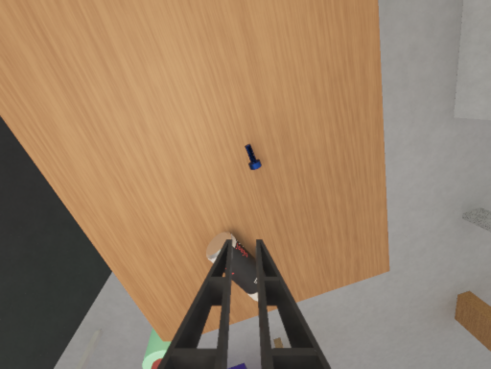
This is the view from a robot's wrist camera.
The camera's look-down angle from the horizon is 68°.
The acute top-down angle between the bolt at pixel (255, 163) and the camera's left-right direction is 69°.
